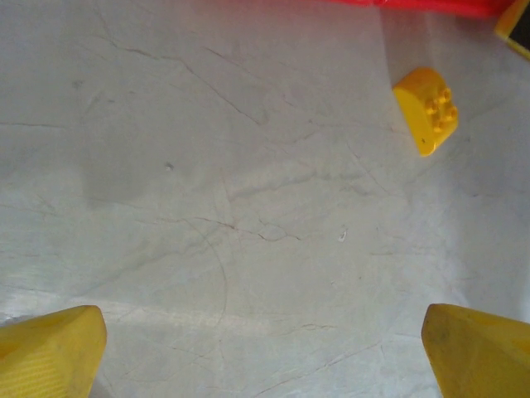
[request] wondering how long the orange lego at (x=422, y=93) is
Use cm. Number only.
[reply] 6.1
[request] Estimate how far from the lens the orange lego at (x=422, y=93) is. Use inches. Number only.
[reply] 9.5
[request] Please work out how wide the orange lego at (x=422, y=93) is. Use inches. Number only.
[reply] 1.4
